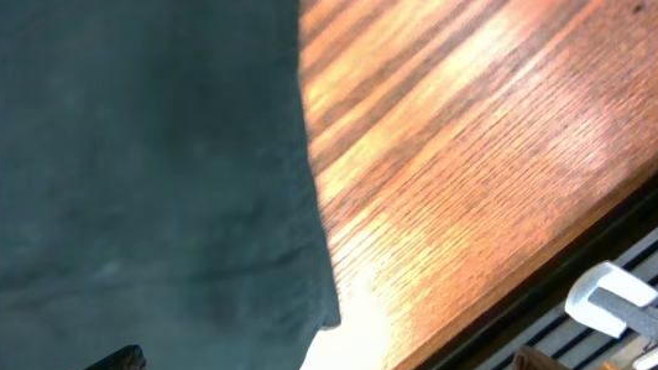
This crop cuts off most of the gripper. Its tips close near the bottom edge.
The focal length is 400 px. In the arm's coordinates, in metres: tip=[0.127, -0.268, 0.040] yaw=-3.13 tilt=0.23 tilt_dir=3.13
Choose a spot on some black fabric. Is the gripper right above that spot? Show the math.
Black fabric: pixel (129, 230)
Going straight down, the gripper lands at: (295, 254)
Error right in the picture: about -0.052 m
Error up in the picture: about 0.016 m
Picture right, in the arm's axes = (cos(yaw), sin(yaw)) = (cos(-3.13), sin(-3.13)) = (-1.000, -0.012)
Picture up, in the arm's axes = (-sin(yaw), cos(yaw)) = (0.012, -1.000)
Move = error right * picture right + error up * picture up = -0.052 * (-1.000, -0.012) + 0.016 * (0.012, -1.000) = (0.052, -0.015) m
New position = tip + move = (0.127, -0.268) + (0.052, -0.015) = (0.179, -0.283) m
Distance to move = sqrt(0.052^2 + (-0.015)^2) = 0.054 m
Lined up (within 0.02 m)? 0.054 >= 0.02, so no
